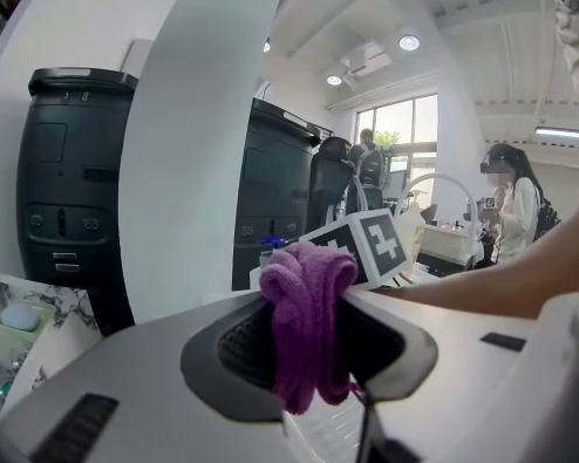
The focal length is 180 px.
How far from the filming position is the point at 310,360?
88 mm

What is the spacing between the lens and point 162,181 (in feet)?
0.848

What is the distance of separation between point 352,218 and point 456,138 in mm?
5062

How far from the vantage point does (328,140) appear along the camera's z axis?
1117mm

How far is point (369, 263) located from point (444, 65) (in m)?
5.734

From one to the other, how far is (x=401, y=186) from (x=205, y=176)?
2.564m

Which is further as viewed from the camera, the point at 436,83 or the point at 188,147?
the point at 436,83

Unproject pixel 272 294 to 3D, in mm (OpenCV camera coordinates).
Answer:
(-9, 33, 92)

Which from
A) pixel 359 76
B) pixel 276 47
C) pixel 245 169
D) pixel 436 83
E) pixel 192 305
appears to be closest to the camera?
pixel 192 305

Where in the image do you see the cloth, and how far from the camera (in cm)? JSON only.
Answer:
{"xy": [307, 317], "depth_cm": 8.6}

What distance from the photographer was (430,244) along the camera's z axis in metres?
0.919

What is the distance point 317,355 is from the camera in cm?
8.8

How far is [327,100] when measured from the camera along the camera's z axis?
5656 mm

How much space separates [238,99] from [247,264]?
1.960 feet

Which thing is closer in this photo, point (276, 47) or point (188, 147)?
point (188, 147)

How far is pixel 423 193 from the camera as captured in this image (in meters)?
3.851

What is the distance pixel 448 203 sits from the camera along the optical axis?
10.860ft

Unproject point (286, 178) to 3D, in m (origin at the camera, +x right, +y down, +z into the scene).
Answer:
(-0.014, -0.226, 0.737)
